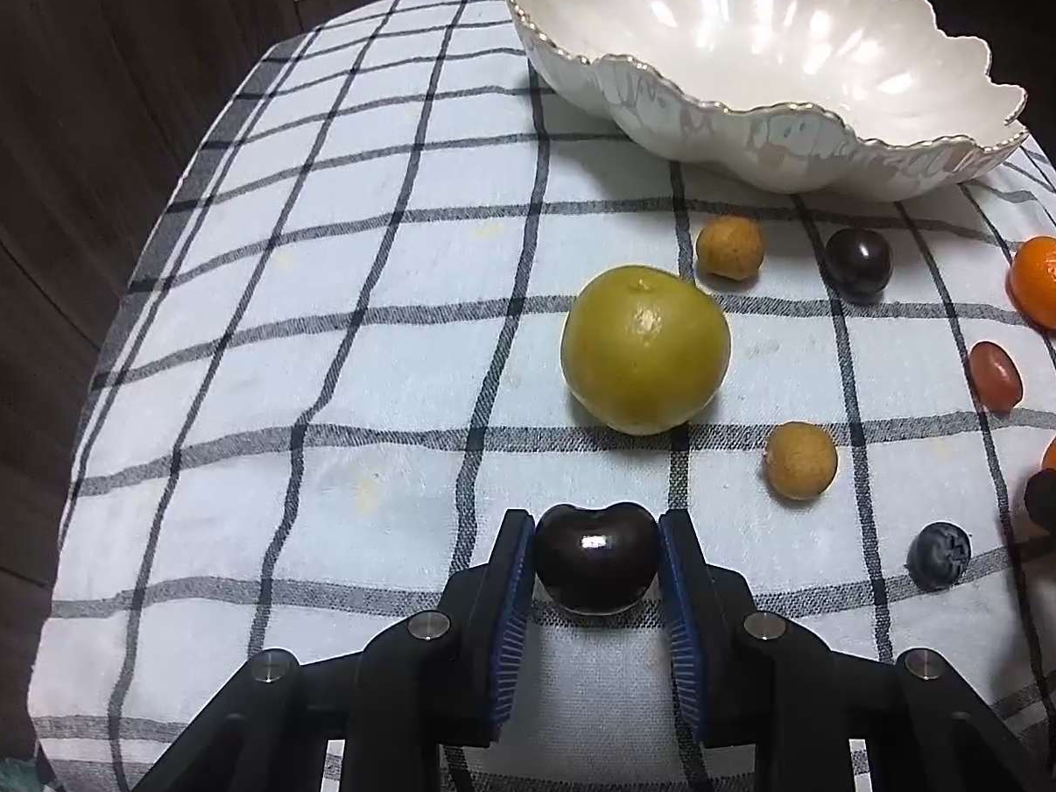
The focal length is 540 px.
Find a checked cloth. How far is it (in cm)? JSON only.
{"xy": [327, 391], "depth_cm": 17.0}
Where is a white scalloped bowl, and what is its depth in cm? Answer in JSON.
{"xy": [744, 59], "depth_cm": 28.6}
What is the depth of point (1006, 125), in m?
0.179
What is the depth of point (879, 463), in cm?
16.0
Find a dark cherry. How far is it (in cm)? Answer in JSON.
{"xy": [594, 557], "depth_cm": 11.0}
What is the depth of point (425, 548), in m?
0.145
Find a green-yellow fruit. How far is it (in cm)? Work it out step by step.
Position in the image: (647, 343)
Edges: (569, 313), (717, 388)
Size in the image = sqrt((717 - 569)^2 + (388 - 313)^2) = 166 px
Real size: about 4.5 cm
Depth = focal length * real size / size in the image = 540 * 4.5 / 166 = 14.6 cm
